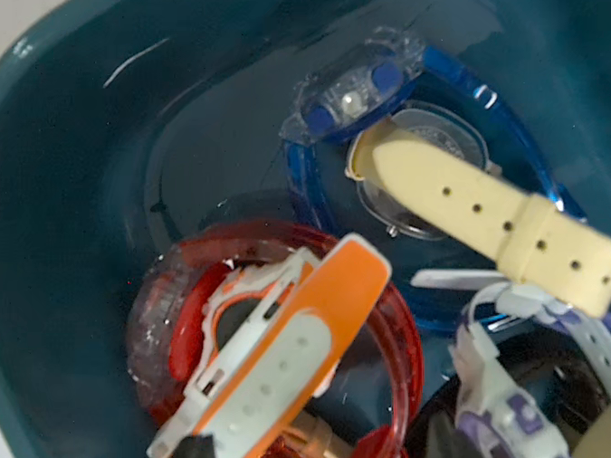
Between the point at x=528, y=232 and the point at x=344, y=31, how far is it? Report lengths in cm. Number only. 7.8
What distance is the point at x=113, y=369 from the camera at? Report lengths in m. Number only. 0.161
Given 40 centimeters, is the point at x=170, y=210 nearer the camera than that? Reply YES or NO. YES
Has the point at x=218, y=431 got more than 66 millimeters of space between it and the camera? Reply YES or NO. YES
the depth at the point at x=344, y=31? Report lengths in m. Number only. 0.169
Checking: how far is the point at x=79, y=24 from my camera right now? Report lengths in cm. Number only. 11.3
